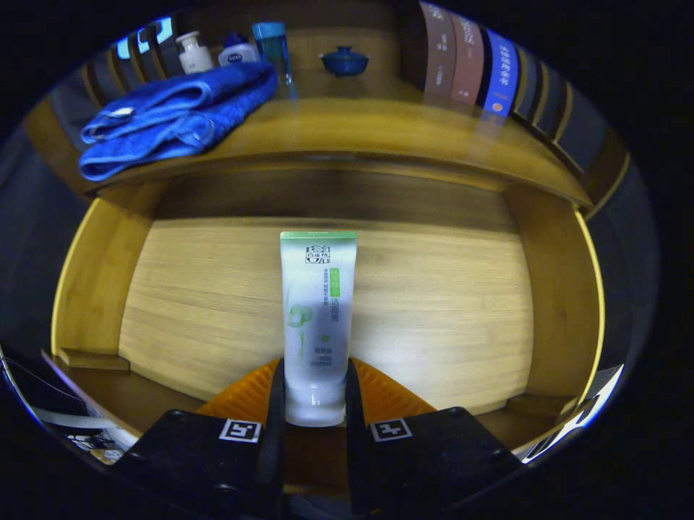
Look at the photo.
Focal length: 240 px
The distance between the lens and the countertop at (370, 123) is 14.1 centimeters.
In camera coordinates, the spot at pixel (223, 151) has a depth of 12.3 centimeters.
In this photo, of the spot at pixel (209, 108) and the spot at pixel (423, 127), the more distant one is the spot at pixel (423, 127).
